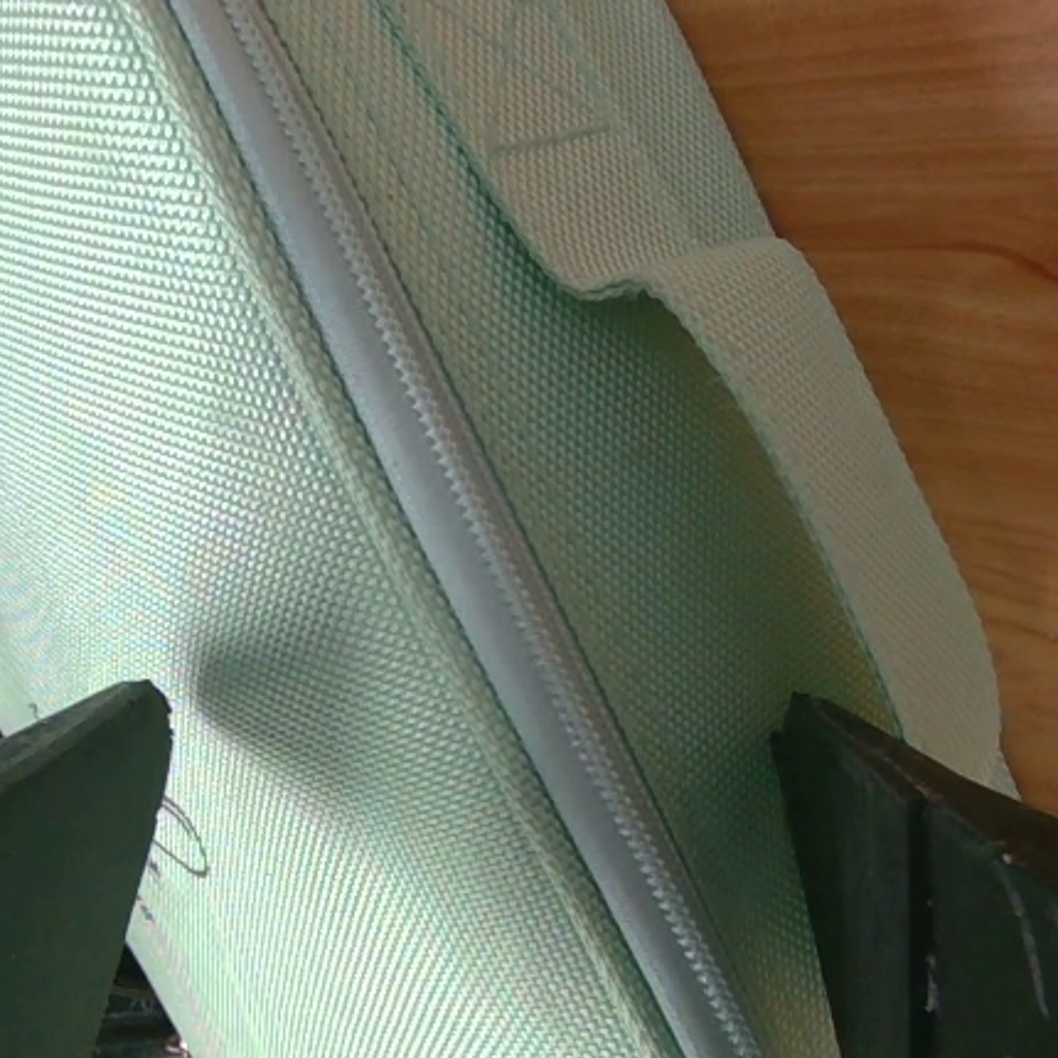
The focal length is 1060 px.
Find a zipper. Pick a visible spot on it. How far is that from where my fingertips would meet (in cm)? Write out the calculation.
Where the fingertips would meet: at (468, 713), depth ≈ 14.9 cm
Zipper: at (402, 394), depth ≈ 11.6 cm
Forward = object depth - fingertip depth = 11.6 - 14.9 = -3.3 cm
Right of the fingertips ≈ -0.6 cm
Down from the fingertips ≈ -3.9 cm
Distance = √(forward² + right² + down²) = √((-3.3)² + (-0.6)² + (-3.9)²) = 5.1 cm
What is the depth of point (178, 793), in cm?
18.0
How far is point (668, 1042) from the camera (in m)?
0.126
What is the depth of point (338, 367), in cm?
11.8
